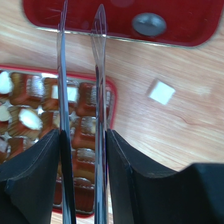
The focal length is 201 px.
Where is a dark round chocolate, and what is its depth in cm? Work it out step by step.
Location: (149, 23)
Opposite edges: (132, 24), (165, 24)
Span in pixels = 165 - 132 = 33 px
Actual span: about 3.8 cm
Distance = focal length * actual span / span in pixels = 201 * 3.8 / 33 = 23.1 cm
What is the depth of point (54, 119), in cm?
27.0
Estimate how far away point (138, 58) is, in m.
0.263
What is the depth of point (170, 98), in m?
0.267
